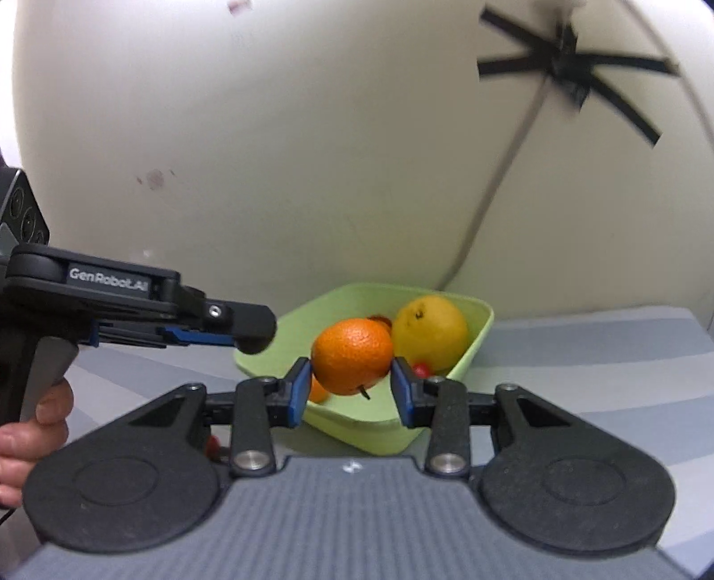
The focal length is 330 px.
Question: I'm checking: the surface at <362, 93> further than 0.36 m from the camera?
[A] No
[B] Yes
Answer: A

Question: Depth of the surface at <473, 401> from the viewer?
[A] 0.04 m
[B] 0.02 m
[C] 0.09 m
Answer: C

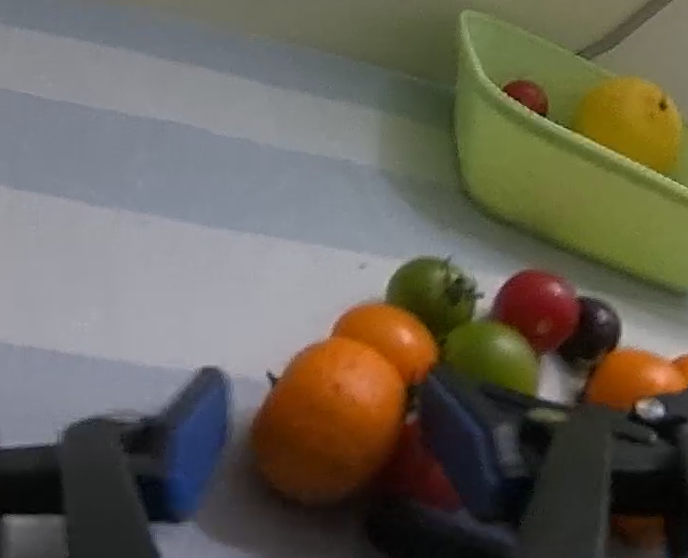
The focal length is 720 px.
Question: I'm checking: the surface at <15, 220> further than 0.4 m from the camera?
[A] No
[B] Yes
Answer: A

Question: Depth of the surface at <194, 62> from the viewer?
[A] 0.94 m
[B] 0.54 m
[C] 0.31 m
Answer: C

